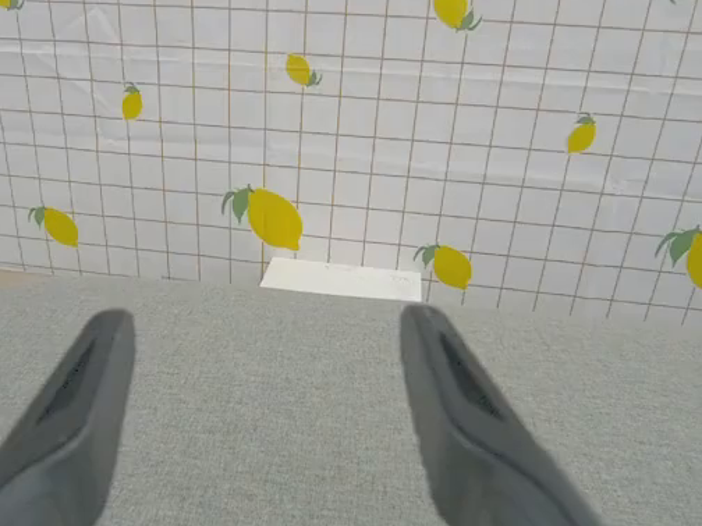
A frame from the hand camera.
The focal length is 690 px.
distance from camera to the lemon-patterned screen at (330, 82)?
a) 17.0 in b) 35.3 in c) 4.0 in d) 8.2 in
b

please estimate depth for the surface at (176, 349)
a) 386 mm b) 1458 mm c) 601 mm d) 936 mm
a

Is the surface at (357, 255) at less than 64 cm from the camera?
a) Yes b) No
b

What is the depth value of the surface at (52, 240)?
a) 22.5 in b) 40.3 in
b

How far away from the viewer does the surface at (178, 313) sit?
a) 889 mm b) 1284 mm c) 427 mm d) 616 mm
c

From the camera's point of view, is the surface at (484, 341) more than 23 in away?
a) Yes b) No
b

